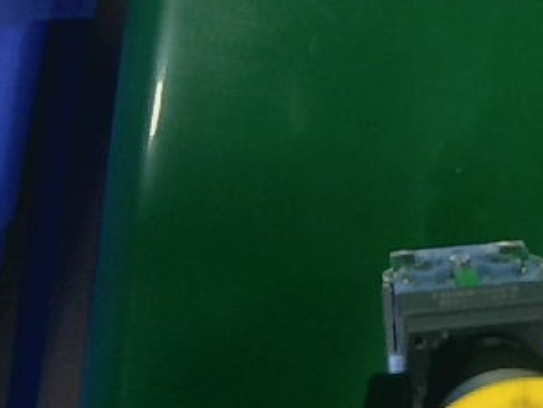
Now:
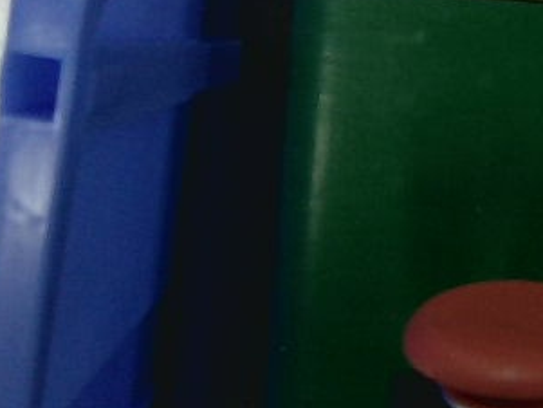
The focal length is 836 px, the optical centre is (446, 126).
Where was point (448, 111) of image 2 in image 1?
[283, 57]
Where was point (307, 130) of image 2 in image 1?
[140, 67]
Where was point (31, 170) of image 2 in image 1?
out of view
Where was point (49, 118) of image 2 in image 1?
out of view
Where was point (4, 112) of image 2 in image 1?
out of view
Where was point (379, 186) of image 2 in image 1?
[210, 127]
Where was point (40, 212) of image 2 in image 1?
out of view
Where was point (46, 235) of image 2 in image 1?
out of view
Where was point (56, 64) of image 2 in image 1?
out of view
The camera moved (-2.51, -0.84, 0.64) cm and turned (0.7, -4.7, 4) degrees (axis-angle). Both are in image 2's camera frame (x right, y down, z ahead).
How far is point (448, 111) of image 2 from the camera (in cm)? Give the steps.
Match in image 1: (283, 57)
Lens distortion: small
Without the rotation = (283, 57) rotated by (-0.7, 4.7, -4) degrees = (349, 77)
Parallax in x = 349 − 448 = -99 px
Pixels from centre = 349 − 446 = -97 px
Depth = (focal length × move right − pixels from centre × move ahead) / parallax = (836 × (-2.51) − (-97) × 0.64) / (-99) = (-2098.36 − (-62.08)) / (-99) = -2036.28 / (-99) = 20.6 cm
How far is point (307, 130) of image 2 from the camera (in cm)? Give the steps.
Match in image 1: (140, 67)
Lens distortion: small
Without the rotation = (140, 67) rotated by (-0.7, 4.7, -4) degrees = (213, 97)
Parallax in x = 213 − 307 = -94 px
Pixels from centre = 213 − 446 = -233 px
Depth = (focal length × move right − pixels from centre × move ahead) / parallax = (836 × (-2.51) − (-233) × 0.64) / (-94) = (-2098.36 − (-149.12)) / (-94) = -1949.24 / (-94) = 20.7 cm
